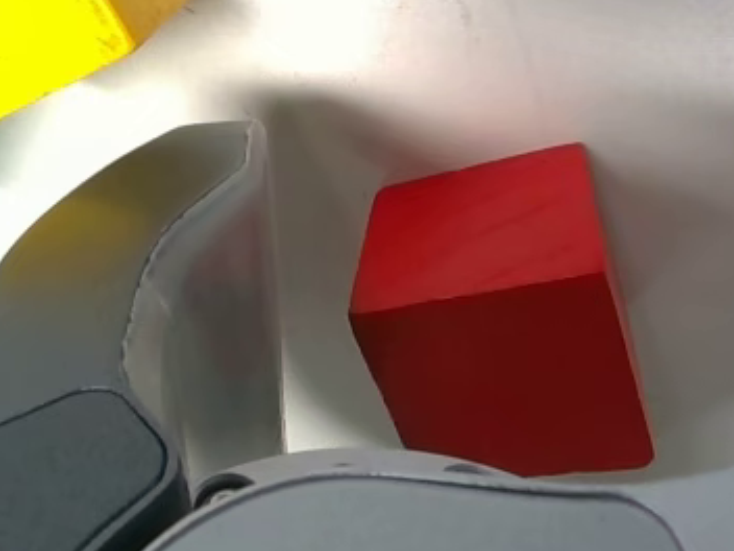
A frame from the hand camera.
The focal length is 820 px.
When you look at this photo, can you tell me which of the two, the surface at (x=92, y=318) or the red cube at pixel (x=503, y=312), is positioned farther away from the camera that took it?
=> red cube at pixel (x=503, y=312)
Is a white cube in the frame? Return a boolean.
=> False
